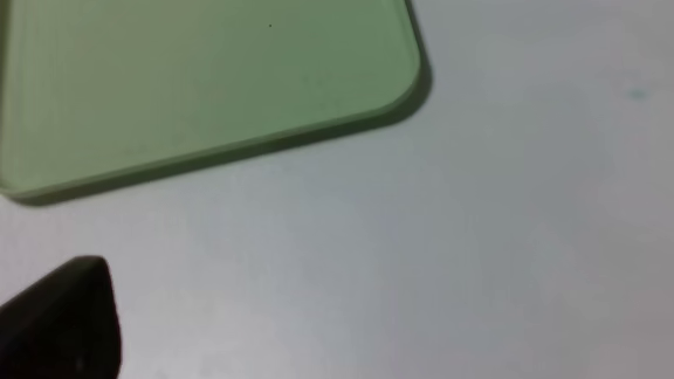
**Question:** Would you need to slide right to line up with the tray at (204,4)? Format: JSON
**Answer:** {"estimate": false}

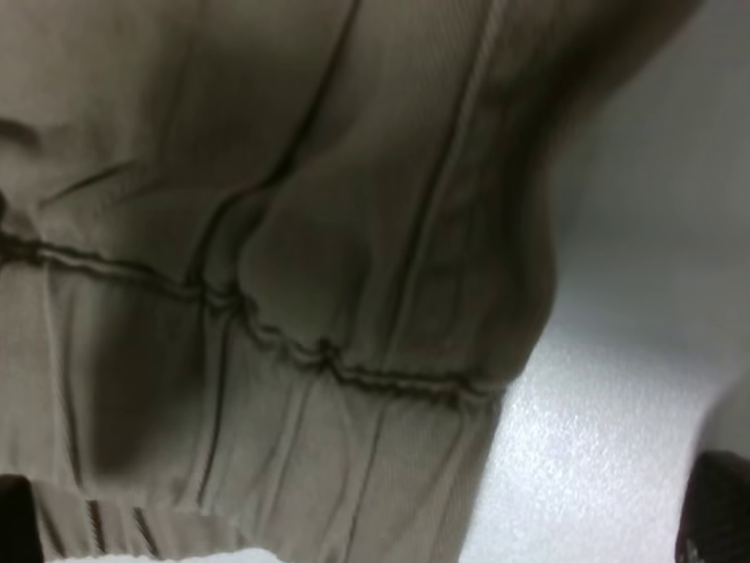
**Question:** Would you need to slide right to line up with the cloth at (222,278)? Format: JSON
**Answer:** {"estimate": false}

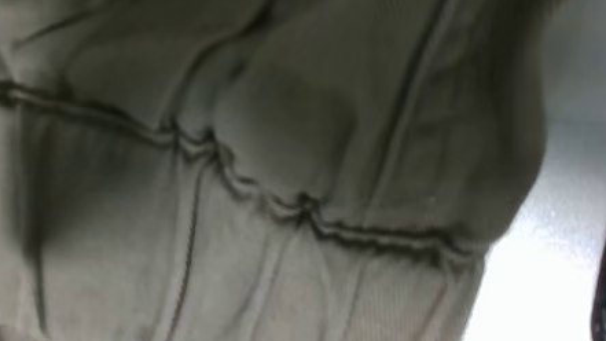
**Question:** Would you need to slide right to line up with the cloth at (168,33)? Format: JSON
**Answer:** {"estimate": false}

